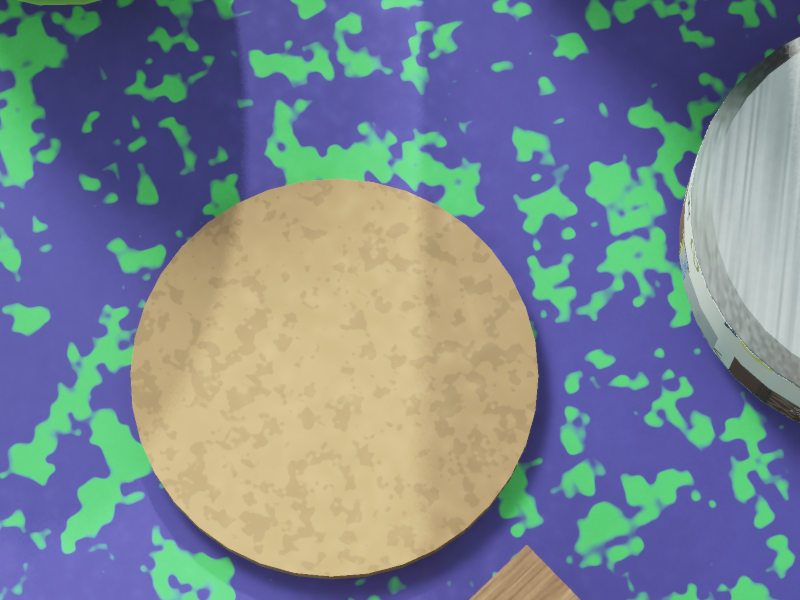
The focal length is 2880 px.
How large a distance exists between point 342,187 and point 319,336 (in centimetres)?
3.3

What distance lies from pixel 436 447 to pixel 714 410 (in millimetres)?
60

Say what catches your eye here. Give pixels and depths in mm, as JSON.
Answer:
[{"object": "coaster", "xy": [334, 378], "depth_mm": 609}]

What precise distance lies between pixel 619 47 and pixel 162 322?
117 mm

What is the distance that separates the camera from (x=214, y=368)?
2.001ft

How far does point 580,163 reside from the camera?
62.5cm

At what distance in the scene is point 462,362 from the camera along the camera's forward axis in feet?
2.002

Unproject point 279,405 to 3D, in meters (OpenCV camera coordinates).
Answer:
(-0.025, 0.022, 0.608)

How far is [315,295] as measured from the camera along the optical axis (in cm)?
61.4

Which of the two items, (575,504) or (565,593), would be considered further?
(575,504)

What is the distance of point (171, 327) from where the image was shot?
2.009 ft

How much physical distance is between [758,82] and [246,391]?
125 millimetres

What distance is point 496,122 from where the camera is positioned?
2.059ft

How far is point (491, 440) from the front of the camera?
60.6cm

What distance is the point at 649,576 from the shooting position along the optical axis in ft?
1.977

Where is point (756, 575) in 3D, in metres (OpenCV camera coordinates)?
(0.075, 0.058, 0.603)

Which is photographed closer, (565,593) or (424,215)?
(565,593)
